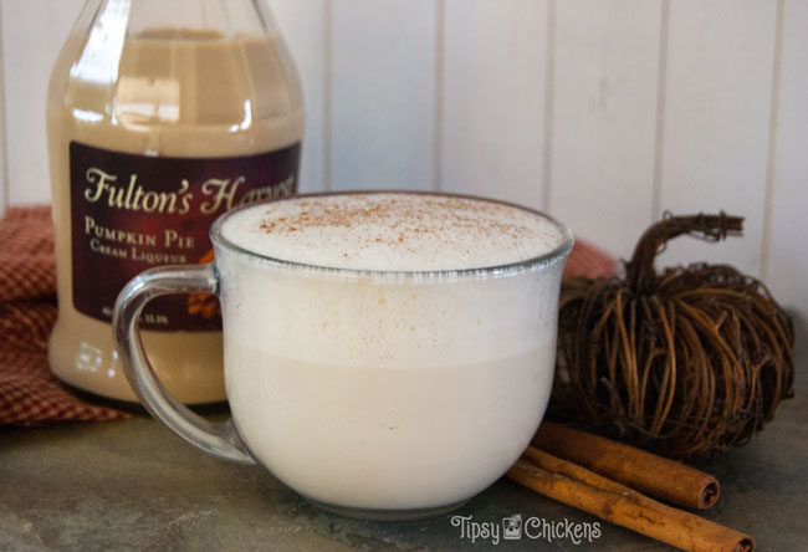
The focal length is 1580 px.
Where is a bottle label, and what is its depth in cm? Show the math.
Position in the image: (159, 221)
Endpoints: (75, 266), (298, 149)
Apparent span = √((298 − 75)² + (266 − 149)²) = 252 px
True span ≈ 8.4 cm
Distance = focal length × true span / apparent span = 1580 × 8.4 / 252 = 52.7 cm
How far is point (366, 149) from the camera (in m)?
0.707
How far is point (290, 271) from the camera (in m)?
0.432
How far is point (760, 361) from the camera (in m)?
0.498
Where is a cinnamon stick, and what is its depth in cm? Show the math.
Position in the image: (632, 466)
Endpoints: (537, 432), (716, 499)
Apparent span = √((716 − 537)² + (499 − 432)²) = 191 px
True span ≈ 5.9 cm
Distance = focal length × true span / apparent span = 1580 × 5.9 / 191 = 48.8 cm
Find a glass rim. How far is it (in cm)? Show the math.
Position in the image: (470, 271)
Endpoints: (209, 234), (572, 246)
Apparent span = √((572 − 209)² + (246 − 234)²) = 363 px
True span ≈ 10.4 cm
Distance = focal length × true span / apparent span = 1580 × 10.4 / 363 = 45.3 cm
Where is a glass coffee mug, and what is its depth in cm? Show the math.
Position in the image: (367, 368)
Endpoints: (121, 353), (550, 376)
Apparent span = √((550 − 121)² + (376 − 353)²) = 430 px
True span ≈ 12.1 cm
Distance = focal length × true span / apparent span = 1580 × 12.1 / 430 = 44.5 cm
